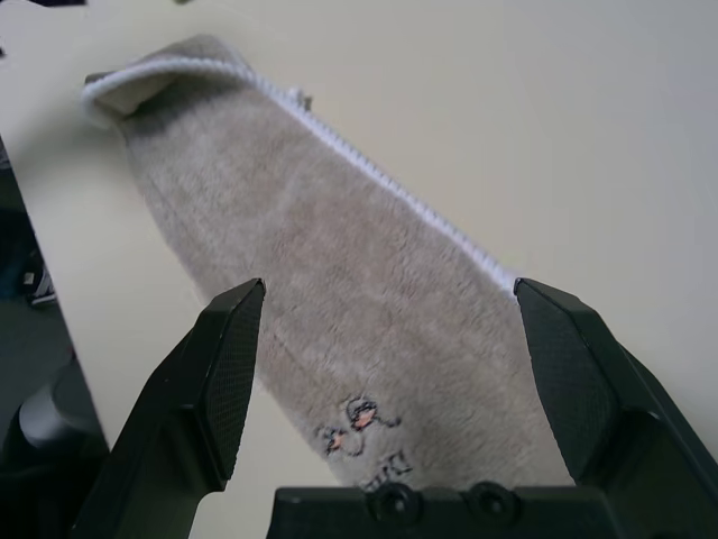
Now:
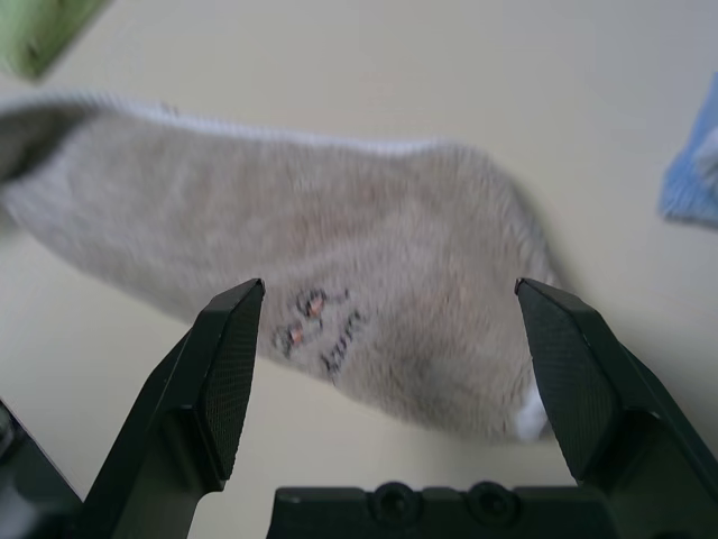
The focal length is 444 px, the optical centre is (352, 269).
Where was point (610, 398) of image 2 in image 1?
on the gripper
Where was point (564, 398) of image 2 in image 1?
on the gripper
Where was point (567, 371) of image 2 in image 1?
on the gripper
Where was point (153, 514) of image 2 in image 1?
on the gripper
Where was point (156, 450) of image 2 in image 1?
on the gripper
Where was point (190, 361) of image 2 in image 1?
on the gripper
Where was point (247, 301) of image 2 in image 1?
on the gripper
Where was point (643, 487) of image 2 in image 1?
on the gripper
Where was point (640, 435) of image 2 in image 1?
on the gripper
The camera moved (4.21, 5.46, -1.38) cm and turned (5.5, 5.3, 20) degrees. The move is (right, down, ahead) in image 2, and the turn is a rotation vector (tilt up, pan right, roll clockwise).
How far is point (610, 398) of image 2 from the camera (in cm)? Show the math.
Same point in image 1: it moves with the camera, so can't triangulate
Depth ≈ 7.9 cm
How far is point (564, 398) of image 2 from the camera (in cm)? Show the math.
Same point in image 1: it moves with the camera, so can't triangulate
Depth ≈ 9.8 cm
